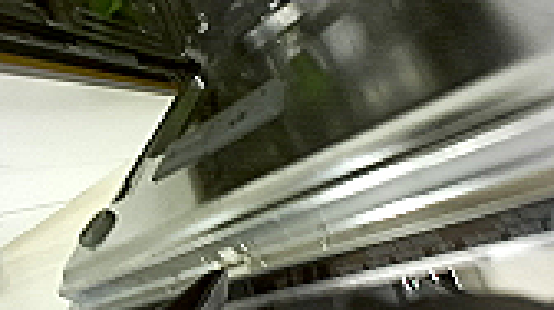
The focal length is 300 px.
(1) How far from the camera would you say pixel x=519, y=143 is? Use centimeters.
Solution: 14 cm, roughly.
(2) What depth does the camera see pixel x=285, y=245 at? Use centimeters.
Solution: Roughly 20 cm from the viewpoint.
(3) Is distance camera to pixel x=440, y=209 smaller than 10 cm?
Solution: no
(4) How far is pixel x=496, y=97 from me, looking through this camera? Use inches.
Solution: Looks like 5 in.
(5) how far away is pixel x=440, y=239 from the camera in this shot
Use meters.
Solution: 0.17 m.
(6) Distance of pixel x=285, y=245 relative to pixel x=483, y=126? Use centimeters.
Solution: It comes to 13 cm.
